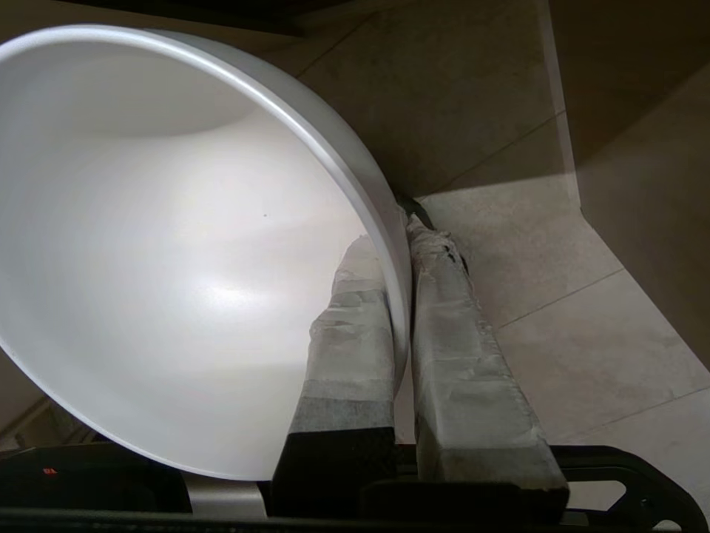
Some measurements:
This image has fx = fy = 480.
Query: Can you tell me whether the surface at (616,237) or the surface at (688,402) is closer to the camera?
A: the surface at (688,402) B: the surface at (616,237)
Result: B
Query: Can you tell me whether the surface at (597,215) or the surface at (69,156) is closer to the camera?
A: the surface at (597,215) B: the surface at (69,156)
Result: B
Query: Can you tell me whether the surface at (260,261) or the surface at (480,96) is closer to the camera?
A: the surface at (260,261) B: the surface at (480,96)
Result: A
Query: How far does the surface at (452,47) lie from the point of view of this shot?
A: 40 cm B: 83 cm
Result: B
